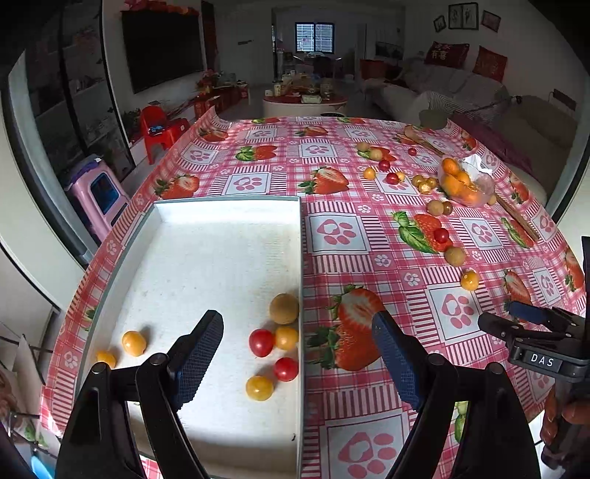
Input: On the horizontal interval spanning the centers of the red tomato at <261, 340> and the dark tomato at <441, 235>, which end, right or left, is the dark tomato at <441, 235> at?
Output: Right
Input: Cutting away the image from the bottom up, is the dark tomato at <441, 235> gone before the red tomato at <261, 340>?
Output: No
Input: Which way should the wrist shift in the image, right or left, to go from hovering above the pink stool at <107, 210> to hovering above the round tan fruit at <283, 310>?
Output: Right
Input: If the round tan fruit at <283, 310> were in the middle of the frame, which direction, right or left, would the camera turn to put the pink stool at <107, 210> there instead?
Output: Left
